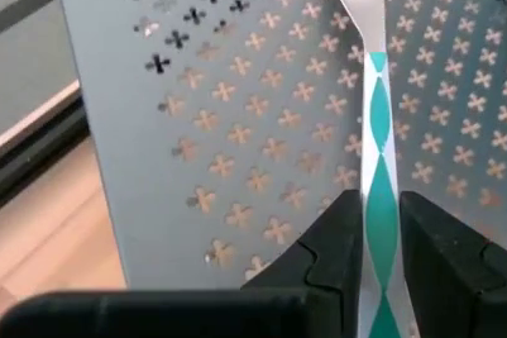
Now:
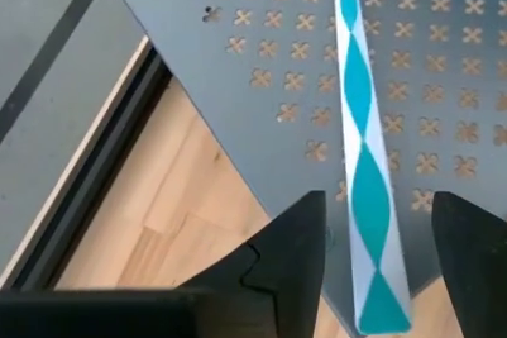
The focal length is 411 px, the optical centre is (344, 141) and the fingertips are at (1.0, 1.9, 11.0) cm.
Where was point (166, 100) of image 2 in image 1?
[77, 154]
